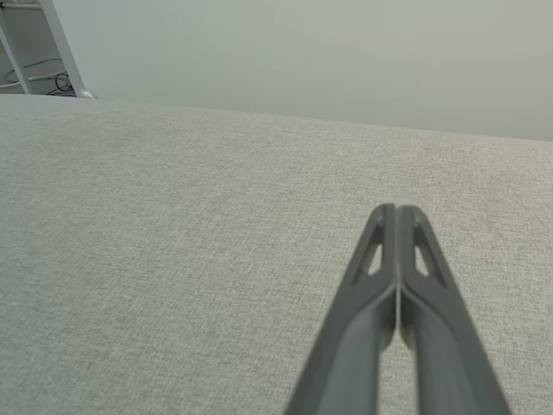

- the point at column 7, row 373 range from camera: 27.2 centimeters
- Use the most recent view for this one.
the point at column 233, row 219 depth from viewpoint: 34.2 centimeters
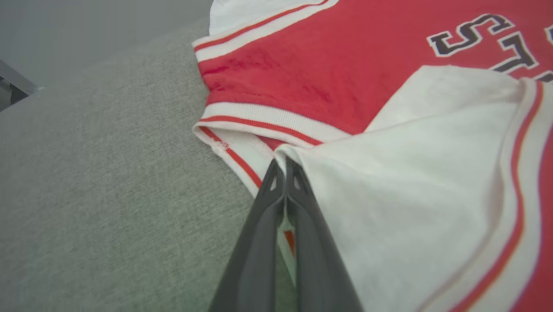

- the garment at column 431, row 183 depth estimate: 9.0 centimeters
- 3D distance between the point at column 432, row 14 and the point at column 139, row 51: 25.2 centimeters
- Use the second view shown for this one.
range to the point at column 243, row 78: 13.7 centimeters
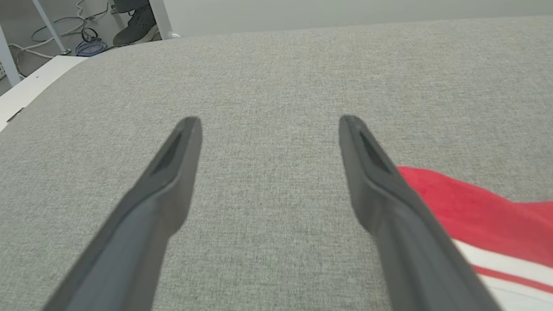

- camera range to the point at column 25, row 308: 19.5 centimeters
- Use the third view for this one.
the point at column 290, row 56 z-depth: 34.3 centimeters
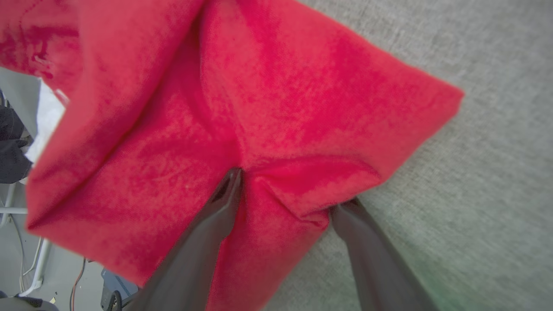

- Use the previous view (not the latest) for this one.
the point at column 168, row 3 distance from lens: 64.0 centimeters
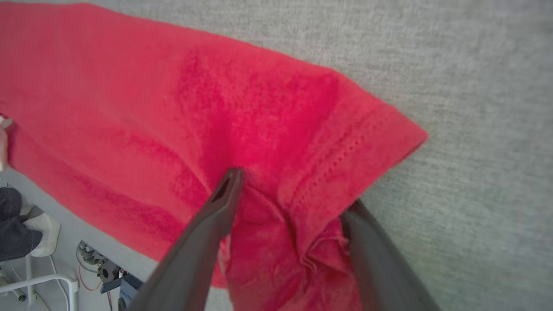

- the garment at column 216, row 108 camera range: 10.1 centimeters
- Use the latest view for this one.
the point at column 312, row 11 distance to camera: 8.3 centimeters
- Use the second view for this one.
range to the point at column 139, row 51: 19.4 centimeters
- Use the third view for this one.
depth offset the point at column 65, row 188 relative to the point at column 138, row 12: -97.4 centimeters
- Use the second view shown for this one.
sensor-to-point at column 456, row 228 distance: 8.2 centimeters
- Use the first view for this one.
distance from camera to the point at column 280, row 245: 31.3 centimeters
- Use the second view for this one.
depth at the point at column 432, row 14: 15.4 centimeters
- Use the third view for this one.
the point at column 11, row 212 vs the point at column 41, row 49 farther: the point at column 41, row 49
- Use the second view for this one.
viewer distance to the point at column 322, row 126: 11.3 centimeters
